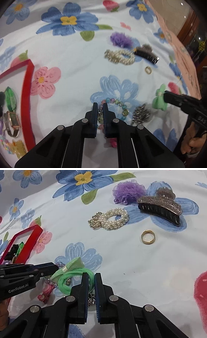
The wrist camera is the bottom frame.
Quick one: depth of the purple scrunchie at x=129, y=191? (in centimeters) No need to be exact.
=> 23
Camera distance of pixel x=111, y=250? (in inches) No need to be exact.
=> 8
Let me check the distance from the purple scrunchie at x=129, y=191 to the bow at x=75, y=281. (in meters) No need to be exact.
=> 0.21
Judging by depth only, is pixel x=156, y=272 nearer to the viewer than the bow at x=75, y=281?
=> Yes.
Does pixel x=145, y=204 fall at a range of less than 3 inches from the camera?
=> No.
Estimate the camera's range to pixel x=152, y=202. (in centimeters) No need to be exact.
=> 18
